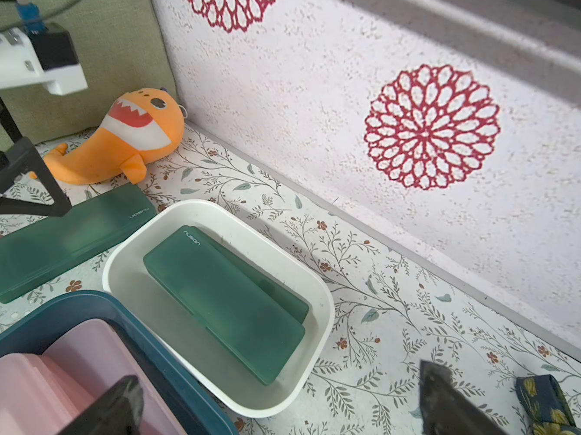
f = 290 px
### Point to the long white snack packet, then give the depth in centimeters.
I'd need a view that shows the long white snack packet, and this one doesn't.

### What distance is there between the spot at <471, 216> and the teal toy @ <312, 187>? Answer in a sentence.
I don't see any teal toy in this image.

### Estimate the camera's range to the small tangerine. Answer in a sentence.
I can't spot any small tangerine.

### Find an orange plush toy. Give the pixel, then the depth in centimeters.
<121, 139>, 42.8 centimeters

